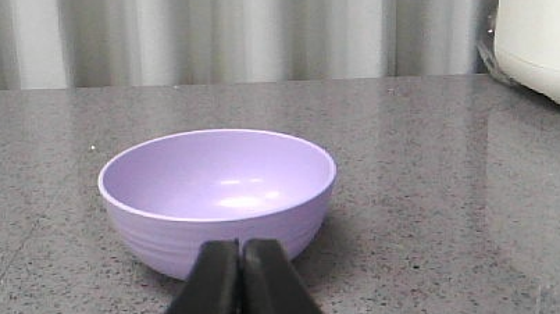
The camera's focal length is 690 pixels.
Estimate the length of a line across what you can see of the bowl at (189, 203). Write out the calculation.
True size ~ 12.2 cm
Edge pixels: (110, 219), (334, 176)
Size in pixels = sqrt((334 - 110)**2 + (219 - 176)**2) = 228 px
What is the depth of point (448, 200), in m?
0.47
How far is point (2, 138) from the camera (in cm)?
63.3
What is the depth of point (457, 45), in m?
0.79
